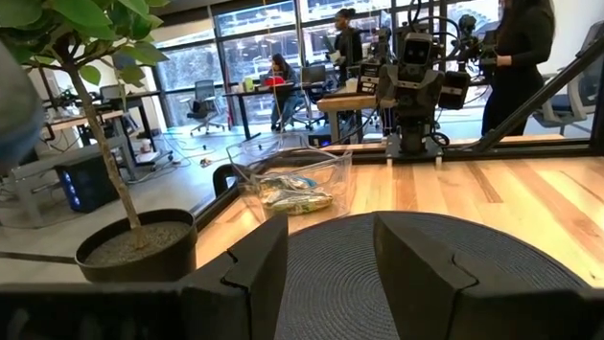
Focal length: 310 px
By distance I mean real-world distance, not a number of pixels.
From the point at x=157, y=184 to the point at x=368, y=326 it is 3569 millimetres.
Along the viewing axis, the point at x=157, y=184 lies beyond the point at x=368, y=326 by 3154 millimetres.
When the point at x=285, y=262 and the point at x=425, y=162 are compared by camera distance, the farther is the point at x=425, y=162.
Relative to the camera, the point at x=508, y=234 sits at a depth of 412 millimetres.
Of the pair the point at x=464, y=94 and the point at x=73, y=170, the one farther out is the point at x=73, y=170.
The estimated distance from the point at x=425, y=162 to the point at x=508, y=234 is 321 millimetres.
